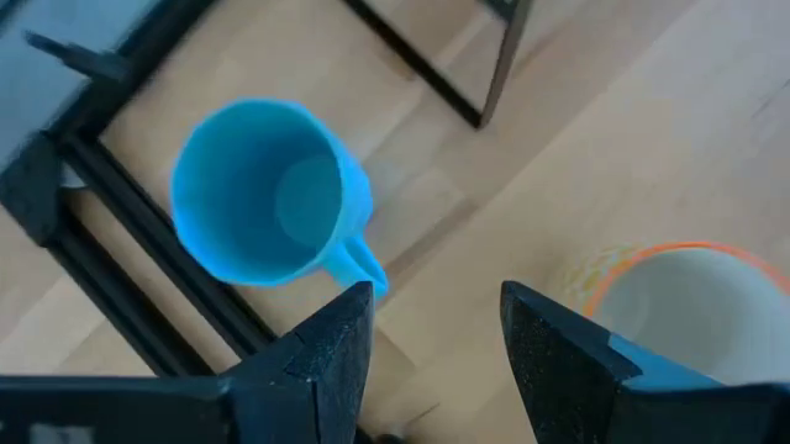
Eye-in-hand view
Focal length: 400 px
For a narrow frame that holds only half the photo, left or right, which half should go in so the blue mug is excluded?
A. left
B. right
B
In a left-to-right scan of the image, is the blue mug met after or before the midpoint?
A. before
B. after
A
